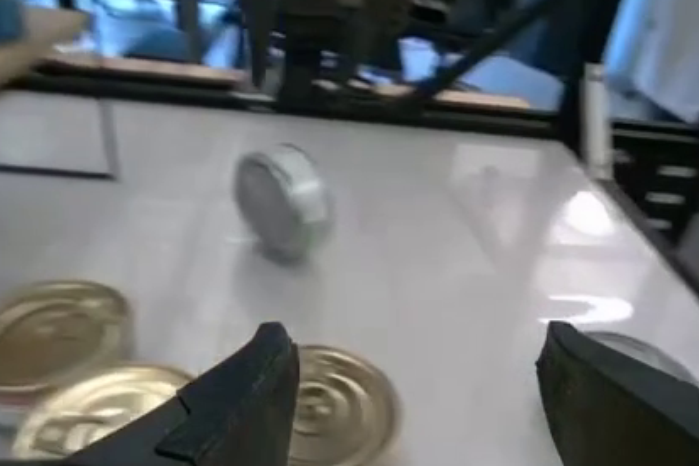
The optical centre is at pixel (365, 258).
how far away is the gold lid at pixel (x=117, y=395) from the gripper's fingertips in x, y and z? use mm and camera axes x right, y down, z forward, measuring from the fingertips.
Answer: [-127, 46, 148]
